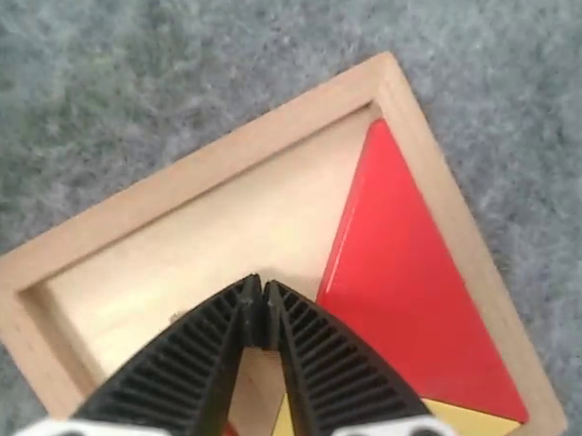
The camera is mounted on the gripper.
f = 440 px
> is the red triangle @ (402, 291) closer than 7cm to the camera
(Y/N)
N
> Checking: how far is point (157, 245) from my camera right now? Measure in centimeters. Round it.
Its depth is about 12cm.
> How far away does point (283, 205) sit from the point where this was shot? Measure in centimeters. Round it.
I'd estimate 12cm.
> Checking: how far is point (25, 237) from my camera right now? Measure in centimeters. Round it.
Roughly 12cm from the viewpoint.
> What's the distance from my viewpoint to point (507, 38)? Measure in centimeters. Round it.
Around 13cm.
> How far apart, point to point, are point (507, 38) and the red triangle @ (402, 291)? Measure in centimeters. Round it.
Roughly 8cm.
